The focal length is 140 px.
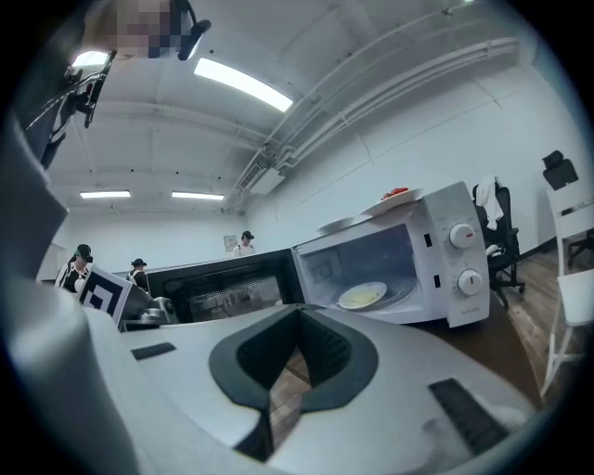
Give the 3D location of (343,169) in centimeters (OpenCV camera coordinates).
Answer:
(81.8, -113.9, 228.5)

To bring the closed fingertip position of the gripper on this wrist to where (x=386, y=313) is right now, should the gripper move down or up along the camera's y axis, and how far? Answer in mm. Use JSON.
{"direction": "down", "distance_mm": 116}

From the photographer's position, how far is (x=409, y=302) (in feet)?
0.778

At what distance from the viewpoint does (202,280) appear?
0.242 metres

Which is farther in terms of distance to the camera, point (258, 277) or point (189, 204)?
point (189, 204)

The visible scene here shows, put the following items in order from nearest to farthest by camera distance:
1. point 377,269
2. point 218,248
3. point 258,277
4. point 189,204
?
point 258,277 → point 377,269 → point 189,204 → point 218,248

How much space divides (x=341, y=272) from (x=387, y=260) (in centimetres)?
19.2

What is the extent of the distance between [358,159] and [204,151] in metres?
2.957

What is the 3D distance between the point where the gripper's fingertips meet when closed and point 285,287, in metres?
0.273

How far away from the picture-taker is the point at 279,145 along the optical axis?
2.541 meters

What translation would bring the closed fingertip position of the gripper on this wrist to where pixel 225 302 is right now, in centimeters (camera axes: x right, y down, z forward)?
(-14.8, 9.7, 16.0)

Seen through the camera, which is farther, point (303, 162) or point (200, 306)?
point (303, 162)

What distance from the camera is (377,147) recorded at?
184.7 centimetres

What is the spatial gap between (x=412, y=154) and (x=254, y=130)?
2.726 metres

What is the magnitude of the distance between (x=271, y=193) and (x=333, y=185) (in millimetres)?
1884

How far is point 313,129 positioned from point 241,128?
1.304m

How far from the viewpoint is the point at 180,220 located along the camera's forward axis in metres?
3.402

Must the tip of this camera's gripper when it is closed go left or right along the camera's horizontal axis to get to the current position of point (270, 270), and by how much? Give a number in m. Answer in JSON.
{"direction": "left", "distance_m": 0.062}

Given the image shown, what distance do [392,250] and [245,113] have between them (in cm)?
288.1

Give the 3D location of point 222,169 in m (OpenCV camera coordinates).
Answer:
(-1.792, -1.537, 2.941)

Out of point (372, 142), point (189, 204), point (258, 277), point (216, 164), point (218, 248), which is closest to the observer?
point (258, 277)

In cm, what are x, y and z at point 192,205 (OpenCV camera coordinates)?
(-305.7, -82.4, 349.4)

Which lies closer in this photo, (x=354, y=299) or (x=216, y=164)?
(x=354, y=299)

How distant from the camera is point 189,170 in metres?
2.571

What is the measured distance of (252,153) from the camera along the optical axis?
281.7 centimetres

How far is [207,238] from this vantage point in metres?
3.829

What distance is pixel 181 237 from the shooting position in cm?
332.4
